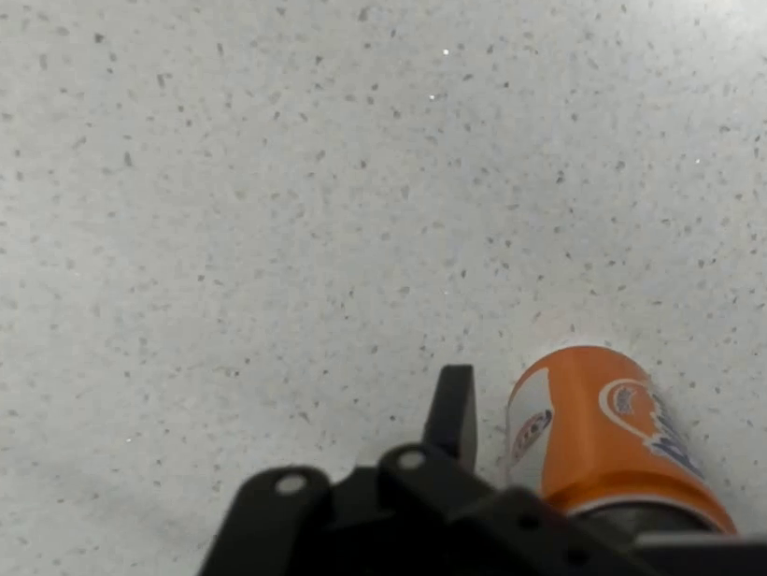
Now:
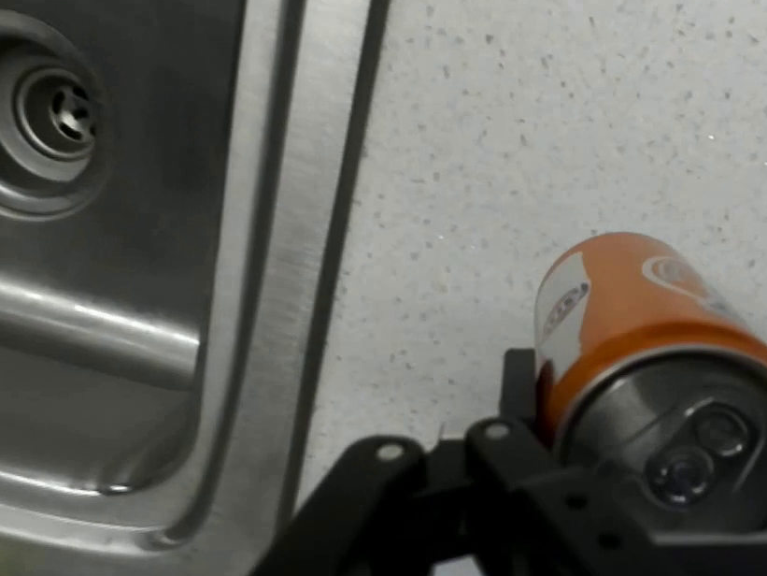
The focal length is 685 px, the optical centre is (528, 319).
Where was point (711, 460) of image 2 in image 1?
moved
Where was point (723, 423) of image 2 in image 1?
moved
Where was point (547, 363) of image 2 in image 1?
moved
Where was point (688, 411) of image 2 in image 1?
moved
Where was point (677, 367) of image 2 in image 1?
moved
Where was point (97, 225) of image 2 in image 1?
out of view
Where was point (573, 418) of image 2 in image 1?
moved
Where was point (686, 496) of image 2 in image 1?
moved
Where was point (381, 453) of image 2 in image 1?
on the gripper
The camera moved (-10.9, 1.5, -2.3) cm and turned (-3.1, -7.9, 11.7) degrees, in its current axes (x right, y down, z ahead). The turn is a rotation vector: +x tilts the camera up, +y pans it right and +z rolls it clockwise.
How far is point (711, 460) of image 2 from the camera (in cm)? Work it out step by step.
Match in image 1: it moved, so can't triangulate
Depth ≈ 13.7 cm
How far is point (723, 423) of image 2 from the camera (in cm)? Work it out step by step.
Match in image 1: it moved, so can't triangulate
Depth ≈ 13.6 cm
